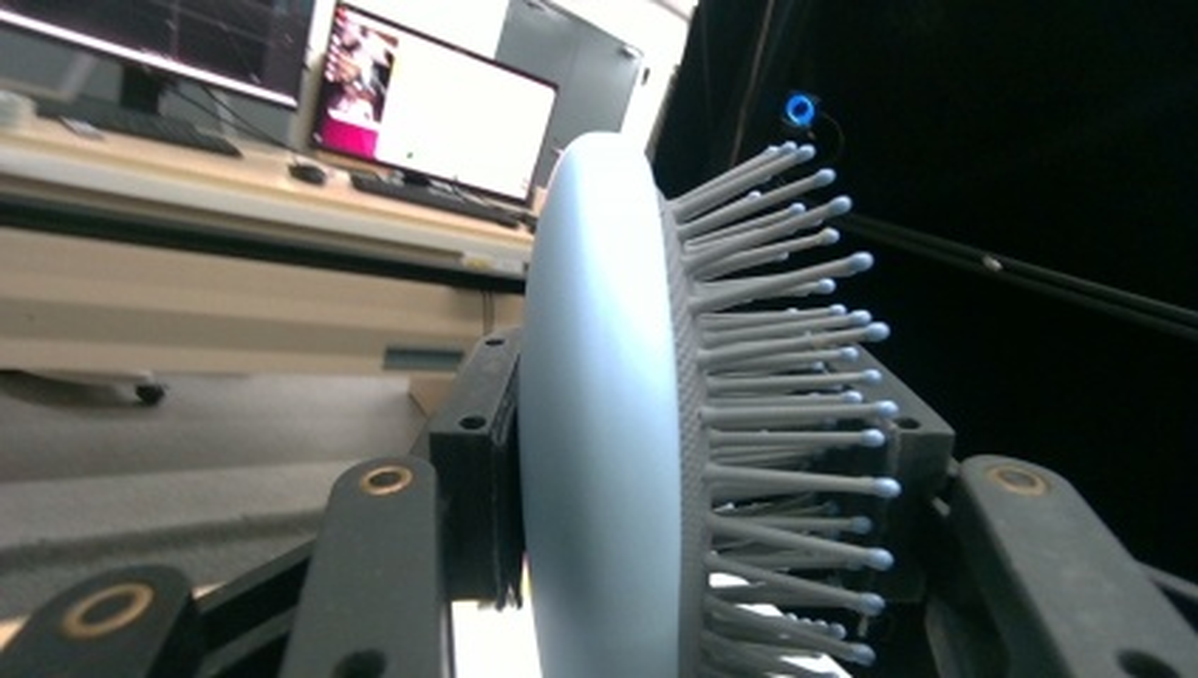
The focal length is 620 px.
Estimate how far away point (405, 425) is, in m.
1.961
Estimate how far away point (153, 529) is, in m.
1.274
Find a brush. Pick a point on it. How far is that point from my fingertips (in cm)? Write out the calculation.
Where the fingertips would meet: at (652, 379), depth ≈ 11.4 cm
Brush: at (654, 535), depth ≈ 7.1 cm
Forward = object depth − fingertip depth = 7.1 − 11.4 = -4.3 cm
Right of the fingertips ≈ -0.3 cm
Down from the fingertips ≈ 1.5 cm
Straight-line distance = √(forward² + right² + down²) = √((-4.3)² + (-0.3)² + 1.5²) = 4.6 cm
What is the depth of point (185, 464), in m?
1.480
